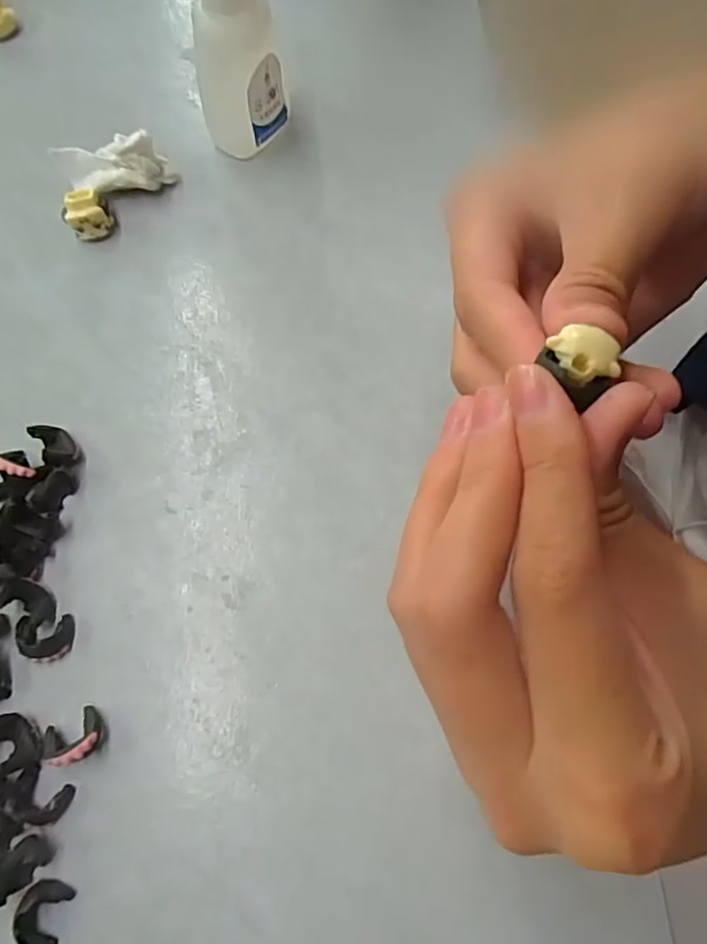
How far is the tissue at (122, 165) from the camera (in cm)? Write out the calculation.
Edges: (50, 149), (179, 179)
Real size: about 4.9 cm
Size in the image = sqrt((179 - 50)^2 + (179 - 149)^2) = 132 px
Focal length: about 610 px
Distance from the camera = focal length * real size / size in the image = 610 * 4.9 / 132 = 22.6 cm
